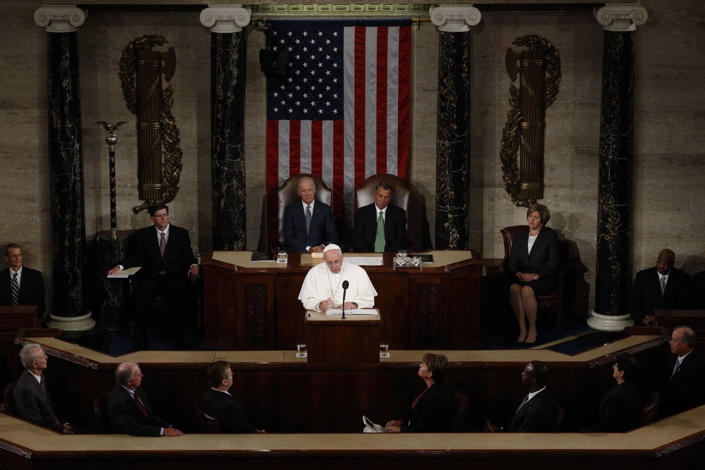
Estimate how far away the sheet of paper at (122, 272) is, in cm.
1906.2
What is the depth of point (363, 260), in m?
18.500
